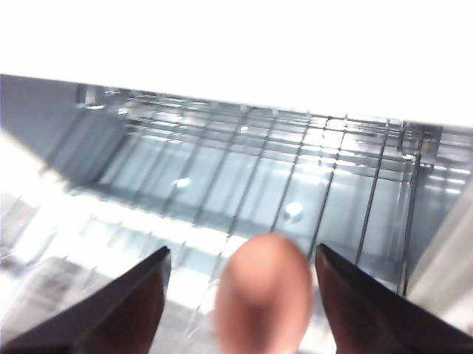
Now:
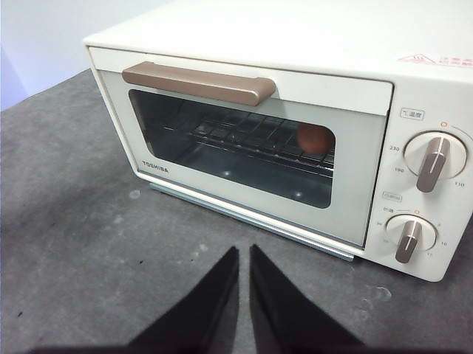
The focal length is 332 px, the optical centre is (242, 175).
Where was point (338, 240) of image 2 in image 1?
hidden
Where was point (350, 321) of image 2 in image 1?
out of view
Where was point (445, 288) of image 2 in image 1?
out of view
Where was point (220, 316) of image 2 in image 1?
on the gripper
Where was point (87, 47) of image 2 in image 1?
out of view
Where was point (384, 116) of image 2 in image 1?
out of view
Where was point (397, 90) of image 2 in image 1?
out of view
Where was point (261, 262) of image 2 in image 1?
on the gripper
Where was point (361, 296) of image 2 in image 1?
out of view
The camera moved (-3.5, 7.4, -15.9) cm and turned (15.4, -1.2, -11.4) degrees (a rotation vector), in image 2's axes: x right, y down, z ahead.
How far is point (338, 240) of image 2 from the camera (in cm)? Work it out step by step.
In image 1: hidden, so can't triangulate
Estimated depth ≈ 31.5 cm
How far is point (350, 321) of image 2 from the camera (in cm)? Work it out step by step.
In image 1: out of view, so can't triangulate
Estimated depth ≈ 29.1 cm
